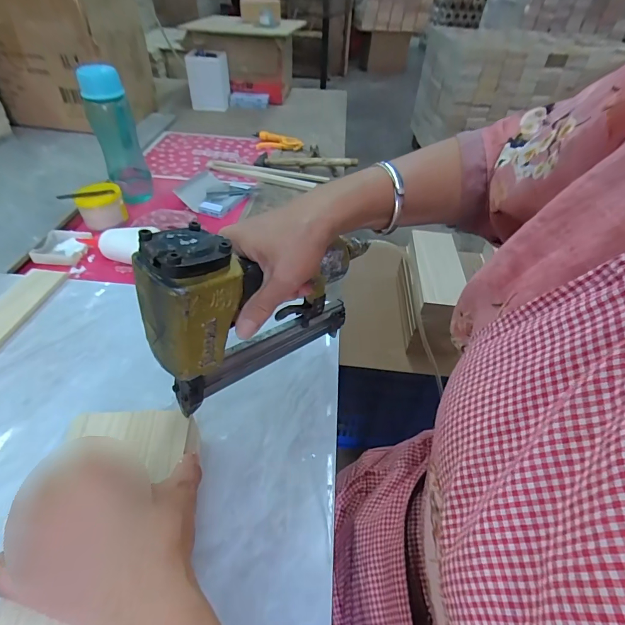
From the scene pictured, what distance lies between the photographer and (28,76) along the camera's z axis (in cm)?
89.6

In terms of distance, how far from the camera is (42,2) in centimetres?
77.2

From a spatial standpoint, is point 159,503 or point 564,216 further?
point 159,503

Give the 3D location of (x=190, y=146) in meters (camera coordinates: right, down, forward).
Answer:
(-0.327, -0.445, 0.988)

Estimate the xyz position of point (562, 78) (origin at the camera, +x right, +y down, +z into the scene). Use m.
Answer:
(1.246, -1.165, 1.833)

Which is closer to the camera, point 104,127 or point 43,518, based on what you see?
point 43,518

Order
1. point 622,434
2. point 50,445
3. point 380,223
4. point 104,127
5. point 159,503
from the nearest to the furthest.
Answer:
point 622,434, point 159,503, point 380,223, point 50,445, point 104,127

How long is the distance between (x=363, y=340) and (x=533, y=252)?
2.132ft

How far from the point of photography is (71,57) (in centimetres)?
84.7

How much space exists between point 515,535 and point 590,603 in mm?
36

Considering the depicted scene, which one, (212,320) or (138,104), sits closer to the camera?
(212,320)

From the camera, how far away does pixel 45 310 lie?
0.504m

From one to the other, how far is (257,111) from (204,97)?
180 millimetres

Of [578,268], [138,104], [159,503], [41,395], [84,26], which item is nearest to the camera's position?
[578,268]

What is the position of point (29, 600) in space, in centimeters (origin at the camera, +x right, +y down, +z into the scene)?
(-16.2, 16.5, 21.1)

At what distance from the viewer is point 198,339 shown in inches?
10.14

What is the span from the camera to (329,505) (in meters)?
0.347

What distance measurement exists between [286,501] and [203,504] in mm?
78

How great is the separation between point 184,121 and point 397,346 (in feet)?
3.222

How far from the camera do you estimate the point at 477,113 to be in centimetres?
202.0

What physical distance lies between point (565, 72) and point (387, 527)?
235.5 centimetres

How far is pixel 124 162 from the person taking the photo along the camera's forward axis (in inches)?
29.26

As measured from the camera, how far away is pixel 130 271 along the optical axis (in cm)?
61.1
